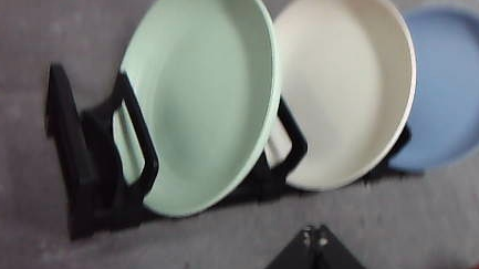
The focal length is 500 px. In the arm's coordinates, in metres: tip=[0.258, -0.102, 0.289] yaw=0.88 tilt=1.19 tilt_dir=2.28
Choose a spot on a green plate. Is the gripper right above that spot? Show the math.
Green plate: at (200, 92)
Where the gripper would land: below the image
Gap right in the image ~ -0.029 m
Gap up in the image ~ 0.255 m
Image right, in the arm's axes = (cos(yaw), sin(yaw)) = (cos(0.88), sin(0.88)) = (0.637, 0.771)
Image up, in the arm's axes = (-sin(yaw), cos(yaw)) = (-0.771, 0.637)
Move = gap right * image right + gap up * image up = -0.029 * (0.637, 0.771) + 0.255 * (-0.771, 0.637) = (-0.215, 0.140) m
Goal = tip + move = (0.258, -0.102) + (-0.215, 0.140) = (0.043, 0.038) m
Distance to move = sqrt((-0.215)**2 + 0.140**2) = 0.257 m
Lined up (within 0.02 m)? 0.257 >= 0.02, so no
